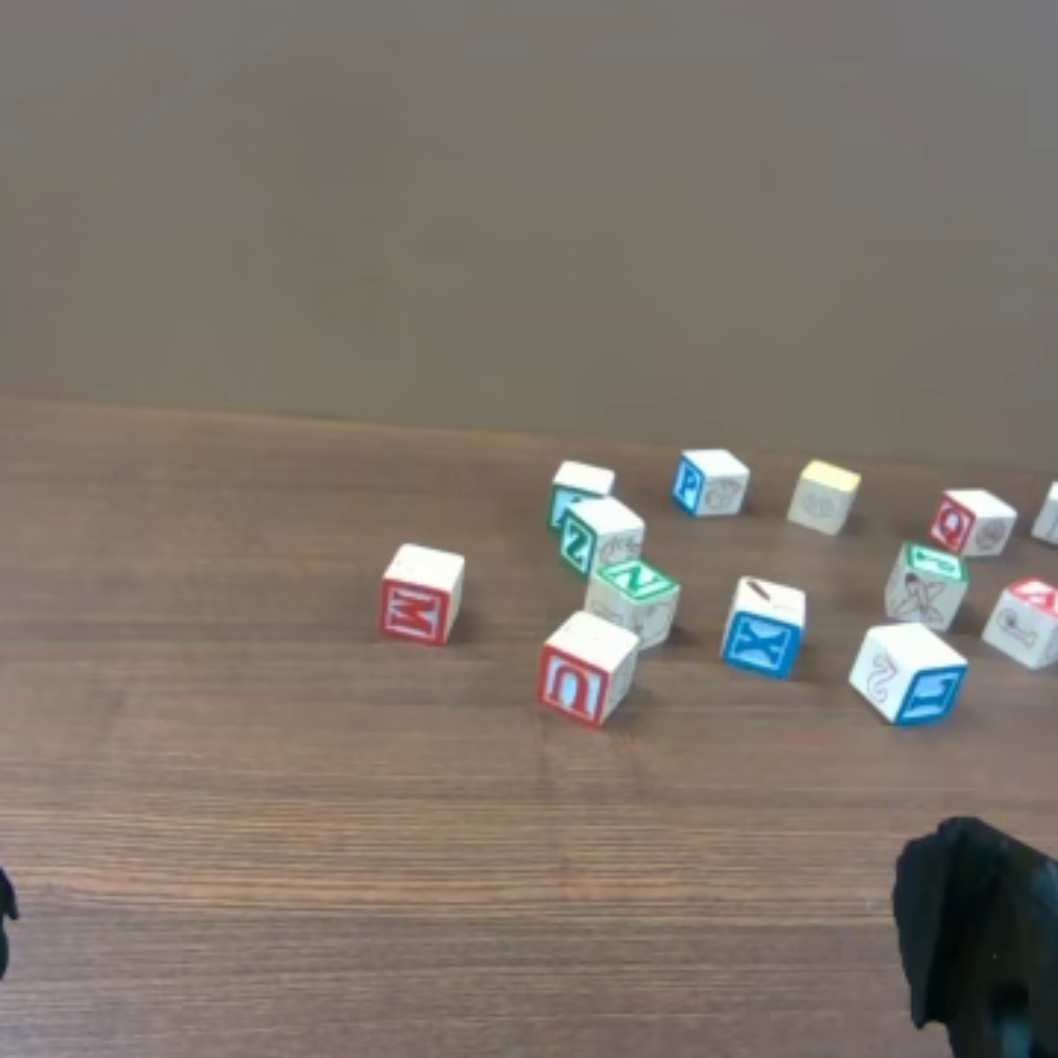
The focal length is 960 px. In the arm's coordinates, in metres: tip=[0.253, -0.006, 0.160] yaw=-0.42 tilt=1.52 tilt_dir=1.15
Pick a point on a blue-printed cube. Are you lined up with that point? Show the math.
Blue-printed cube: pixel (762, 645)
Going straight down, the gripper lands: below the picture
Gap right in the picture: about 0.151 m
Gap up in the picture: about 0.279 m
Picture right, in the arm's axes = (cos(yaw), sin(yaw)) = (cos(-0.42), sin(-0.42)) = (0.913, -0.408)
Picture up, in the arm's axes = (-sin(yaw), cos(yaw)) = (0.408, 0.913)
Move = gap right * picture right + gap up * picture up = 0.151 * (0.913, -0.408) + 0.279 * (0.408, 0.913) = (0.252, 0.193) m
New position = tip + move = (0.253, -0.006) + (0.252, 0.193) = (0.505, 0.187) m
Distance to move = sqrt(0.252^2 + 0.193^2) = 0.317 m
Lined up (within 0.02 m)? 0.317 >= 0.02, so no
